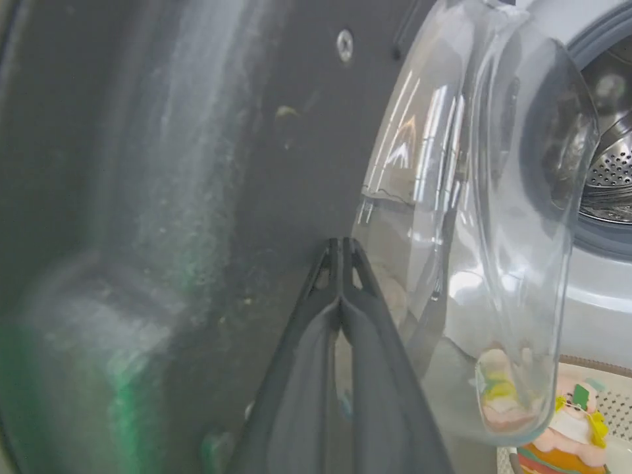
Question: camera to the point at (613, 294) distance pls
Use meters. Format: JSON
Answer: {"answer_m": 0.437}

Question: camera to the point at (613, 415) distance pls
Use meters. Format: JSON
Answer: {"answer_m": 0.476}

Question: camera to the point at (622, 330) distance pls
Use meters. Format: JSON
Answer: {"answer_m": 0.441}

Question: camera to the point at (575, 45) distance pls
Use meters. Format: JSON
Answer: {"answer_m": 0.319}

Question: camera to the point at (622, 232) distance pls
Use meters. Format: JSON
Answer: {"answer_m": 0.409}

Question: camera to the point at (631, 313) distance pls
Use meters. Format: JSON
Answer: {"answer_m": 0.422}

